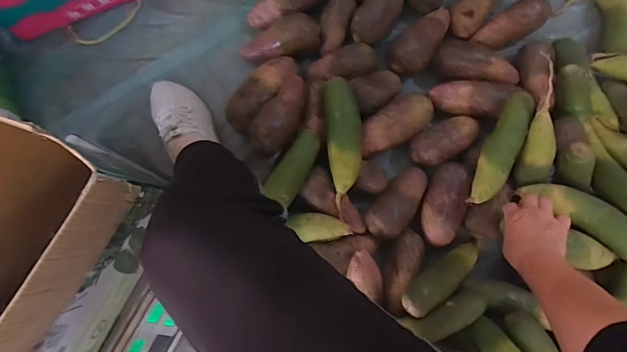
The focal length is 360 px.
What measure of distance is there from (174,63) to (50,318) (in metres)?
0.51

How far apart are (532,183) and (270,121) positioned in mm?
450

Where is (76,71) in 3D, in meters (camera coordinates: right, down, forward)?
(-0.449, -0.200, 0.686)

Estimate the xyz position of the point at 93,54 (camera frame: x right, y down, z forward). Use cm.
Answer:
(-42.1, -23.4, 69.1)

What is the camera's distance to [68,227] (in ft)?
0.97

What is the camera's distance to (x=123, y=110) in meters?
0.71

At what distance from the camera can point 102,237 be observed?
0.36 m

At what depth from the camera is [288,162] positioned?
1.905 ft

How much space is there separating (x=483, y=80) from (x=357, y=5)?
0.28m

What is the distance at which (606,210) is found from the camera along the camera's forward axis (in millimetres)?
543

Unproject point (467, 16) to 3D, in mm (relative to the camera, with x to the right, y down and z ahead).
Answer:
(292, -303, 664)

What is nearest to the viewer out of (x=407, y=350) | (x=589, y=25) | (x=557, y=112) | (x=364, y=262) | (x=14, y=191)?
(x=407, y=350)

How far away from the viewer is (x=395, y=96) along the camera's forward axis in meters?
0.65

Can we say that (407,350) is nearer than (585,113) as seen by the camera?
Yes

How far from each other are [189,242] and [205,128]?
39.3 cm

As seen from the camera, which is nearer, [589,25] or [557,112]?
[557,112]

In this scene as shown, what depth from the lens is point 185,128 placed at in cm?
59.3

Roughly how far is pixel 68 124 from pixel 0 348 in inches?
18.59

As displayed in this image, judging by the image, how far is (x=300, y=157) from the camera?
58.5cm

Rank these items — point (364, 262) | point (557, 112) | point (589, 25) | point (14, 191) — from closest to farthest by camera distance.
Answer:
point (14, 191) < point (364, 262) < point (557, 112) < point (589, 25)

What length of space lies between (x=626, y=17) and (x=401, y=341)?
0.78 m

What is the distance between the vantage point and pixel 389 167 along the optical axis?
2.260ft

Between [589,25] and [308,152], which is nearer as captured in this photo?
[308,152]
